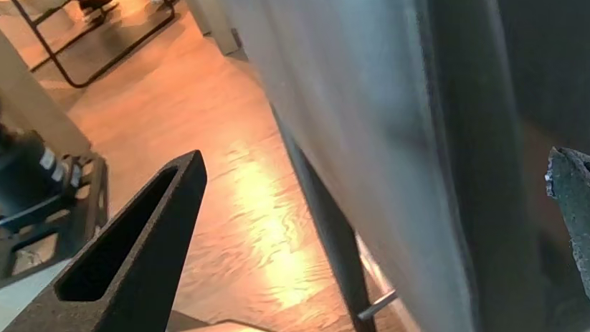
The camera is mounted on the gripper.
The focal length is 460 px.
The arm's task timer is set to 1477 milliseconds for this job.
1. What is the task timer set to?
The task timer is set to 1477 milliseconds.
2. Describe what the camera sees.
The view looks down at a shiny, orange-brown floor, with dark gripper fingers at the left and right edges. A large grey panel-like object fills much of the right side, with a dark leg or bar beside it. Dark equipment sits at the left edge, and a black metal frame rests on the floor in the upper left.
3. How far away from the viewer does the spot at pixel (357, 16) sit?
Somewhere near 126 mm.
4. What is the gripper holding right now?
Nothing can be seen held between the gripper's fingers.
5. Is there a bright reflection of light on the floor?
Yes, light is shining brightly off the floor.
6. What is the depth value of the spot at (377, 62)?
About 130 mm.
